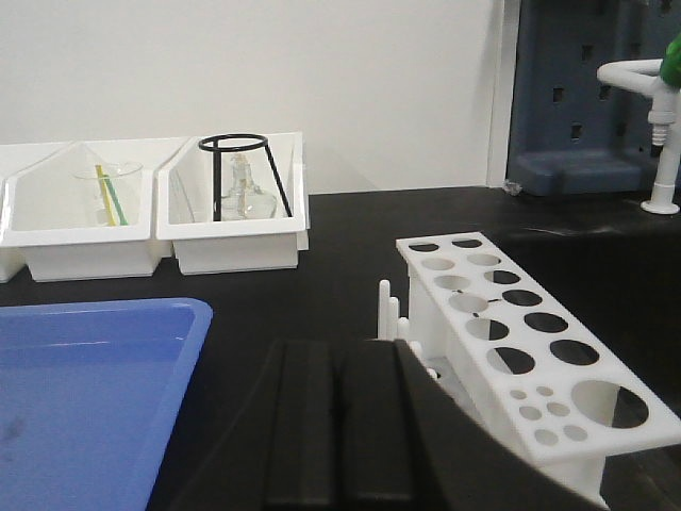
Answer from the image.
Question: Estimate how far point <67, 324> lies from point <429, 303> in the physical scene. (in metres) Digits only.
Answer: 0.313

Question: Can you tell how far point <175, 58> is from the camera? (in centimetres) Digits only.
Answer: 75.5

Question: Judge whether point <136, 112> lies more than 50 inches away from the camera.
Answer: No.

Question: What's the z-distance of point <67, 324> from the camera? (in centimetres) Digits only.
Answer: 45.8

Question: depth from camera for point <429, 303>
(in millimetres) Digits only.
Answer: 365

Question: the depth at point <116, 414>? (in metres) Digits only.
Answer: 0.379

